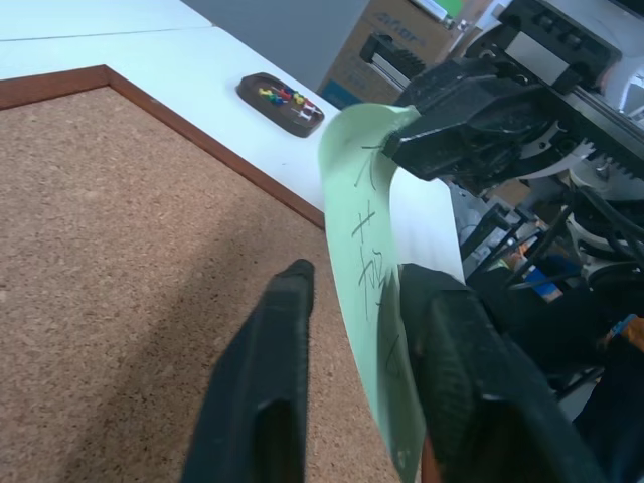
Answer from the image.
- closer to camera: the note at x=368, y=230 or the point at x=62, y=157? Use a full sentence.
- Of the two, the note at x=368, y=230 and the point at x=62, y=157, the one nearest the camera is the note at x=368, y=230.
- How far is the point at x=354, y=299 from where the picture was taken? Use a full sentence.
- The point at x=354, y=299 has a depth from the camera of 8.3 cm.
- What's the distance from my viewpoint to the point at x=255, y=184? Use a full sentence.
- The range from the camera to the point at x=255, y=184 is 27.2 cm.
